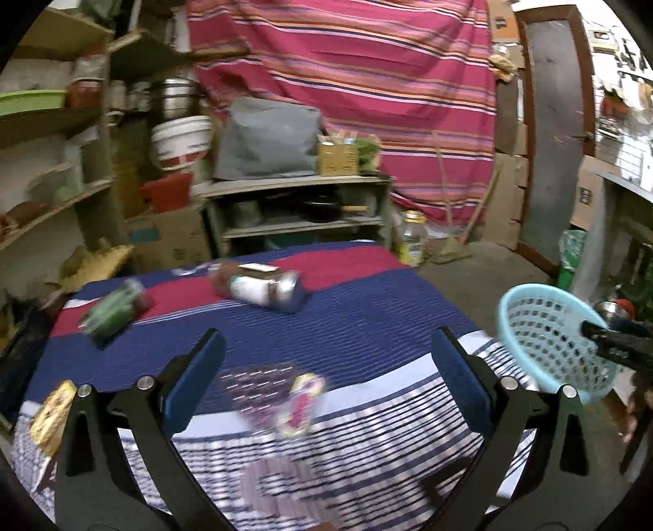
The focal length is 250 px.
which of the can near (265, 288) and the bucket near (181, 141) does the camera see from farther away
Farther: the bucket
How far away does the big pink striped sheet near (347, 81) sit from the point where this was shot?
Roughly 1072 mm.
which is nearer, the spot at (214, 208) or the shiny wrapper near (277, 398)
It's the shiny wrapper near (277, 398).
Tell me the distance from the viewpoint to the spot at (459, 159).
The spot at (459, 159) sits about 1390 mm away.
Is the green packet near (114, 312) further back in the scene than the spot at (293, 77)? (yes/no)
No
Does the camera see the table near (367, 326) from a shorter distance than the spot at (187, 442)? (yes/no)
No
